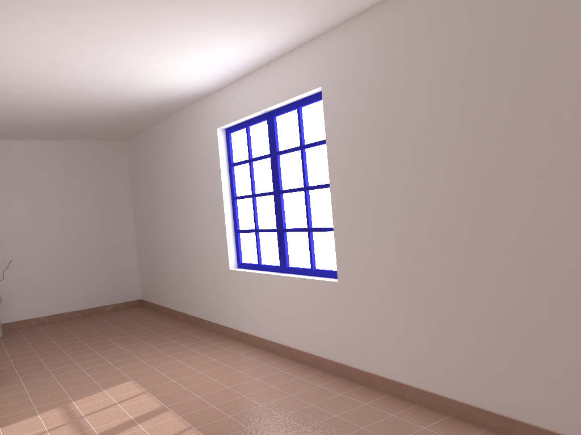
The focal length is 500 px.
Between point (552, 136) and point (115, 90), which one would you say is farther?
point (115, 90)

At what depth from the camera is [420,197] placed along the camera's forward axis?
298cm

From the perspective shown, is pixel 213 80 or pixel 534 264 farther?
pixel 213 80

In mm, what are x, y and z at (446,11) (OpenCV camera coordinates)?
(844, -1117, 2725)

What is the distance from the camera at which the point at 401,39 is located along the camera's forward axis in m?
3.00

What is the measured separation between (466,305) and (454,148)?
34.3 inches

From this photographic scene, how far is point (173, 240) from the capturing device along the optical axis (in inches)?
248

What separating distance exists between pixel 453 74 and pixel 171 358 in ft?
11.2

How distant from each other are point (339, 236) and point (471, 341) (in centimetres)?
120

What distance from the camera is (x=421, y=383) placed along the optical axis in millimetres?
3097

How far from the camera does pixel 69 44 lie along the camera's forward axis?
3.36 m

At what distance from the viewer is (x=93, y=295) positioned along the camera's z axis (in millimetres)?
7205

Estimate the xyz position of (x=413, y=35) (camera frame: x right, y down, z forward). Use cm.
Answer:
(72, -106, 292)

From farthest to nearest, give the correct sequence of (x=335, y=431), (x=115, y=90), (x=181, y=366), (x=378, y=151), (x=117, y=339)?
1. (x=117, y=339)
2. (x=115, y=90)
3. (x=181, y=366)
4. (x=378, y=151)
5. (x=335, y=431)

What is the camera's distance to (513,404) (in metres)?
2.59

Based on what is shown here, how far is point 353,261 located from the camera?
3.52 metres

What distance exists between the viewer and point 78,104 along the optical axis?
504cm

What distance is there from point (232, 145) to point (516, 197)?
3243 mm

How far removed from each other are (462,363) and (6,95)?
4.31 meters

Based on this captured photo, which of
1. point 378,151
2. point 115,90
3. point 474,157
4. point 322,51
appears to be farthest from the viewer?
point 115,90

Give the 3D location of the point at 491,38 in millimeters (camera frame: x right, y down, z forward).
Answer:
(1007, -896, 2519)

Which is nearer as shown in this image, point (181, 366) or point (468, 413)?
point (468, 413)

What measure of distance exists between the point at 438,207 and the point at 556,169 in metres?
0.70
